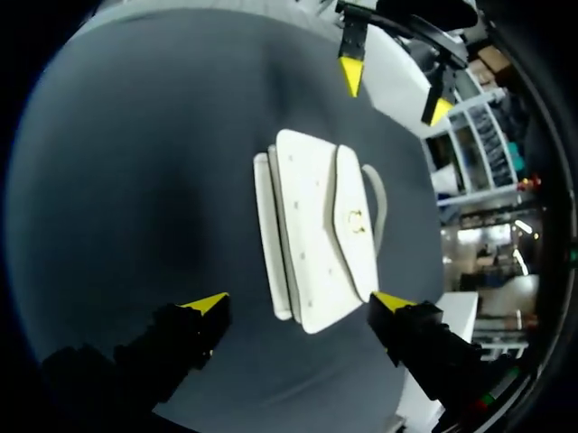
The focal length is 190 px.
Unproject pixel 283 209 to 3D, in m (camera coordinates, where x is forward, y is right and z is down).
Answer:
(0.166, -0.013, -0.012)

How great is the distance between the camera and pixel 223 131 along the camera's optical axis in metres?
0.200

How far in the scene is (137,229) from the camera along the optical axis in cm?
13.9

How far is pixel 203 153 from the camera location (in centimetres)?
18.5

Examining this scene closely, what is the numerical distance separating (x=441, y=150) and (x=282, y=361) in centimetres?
325.5

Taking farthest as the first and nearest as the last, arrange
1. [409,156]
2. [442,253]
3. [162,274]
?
1. [442,253]
2. [409,156]
3. [162,274]

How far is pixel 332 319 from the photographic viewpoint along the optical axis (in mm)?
175

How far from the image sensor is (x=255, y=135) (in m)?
0.221

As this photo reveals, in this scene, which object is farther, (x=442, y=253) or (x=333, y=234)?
(x=442, y=253)

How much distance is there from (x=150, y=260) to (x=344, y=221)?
202 millimetres

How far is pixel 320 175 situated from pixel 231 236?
4.41 inches

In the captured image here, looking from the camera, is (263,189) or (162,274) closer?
(162,274)

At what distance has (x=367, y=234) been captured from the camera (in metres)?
0.222

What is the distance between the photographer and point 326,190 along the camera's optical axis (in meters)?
0.194

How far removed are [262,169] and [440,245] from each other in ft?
2.042

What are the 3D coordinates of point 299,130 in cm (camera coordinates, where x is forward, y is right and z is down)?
(26.0, 0.1, -13.9)

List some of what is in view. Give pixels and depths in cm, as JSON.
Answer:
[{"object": "bag", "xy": [317, 225], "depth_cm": 18.2}]

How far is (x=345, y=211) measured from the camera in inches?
7.78
